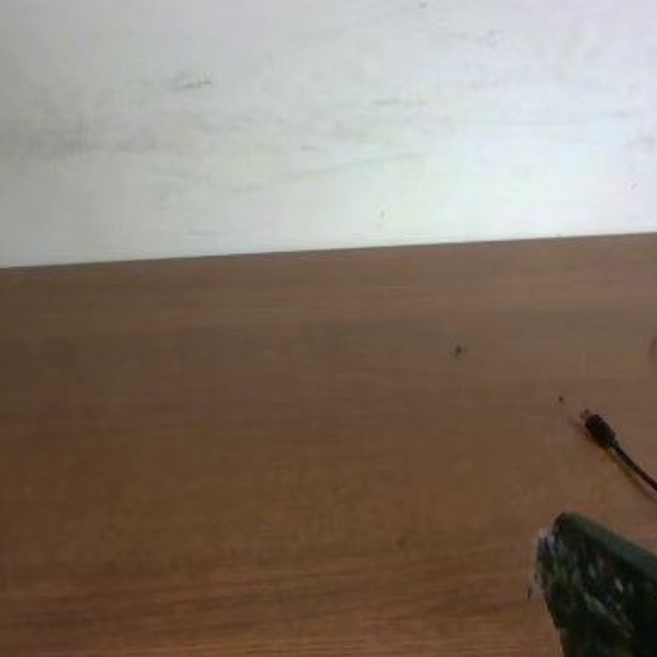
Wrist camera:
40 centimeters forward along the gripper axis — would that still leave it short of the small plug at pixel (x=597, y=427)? No
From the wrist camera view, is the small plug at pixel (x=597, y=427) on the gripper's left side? No
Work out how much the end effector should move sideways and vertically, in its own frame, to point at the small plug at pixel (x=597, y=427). 19.8 centimeters to the right / 14.1 centimeters down
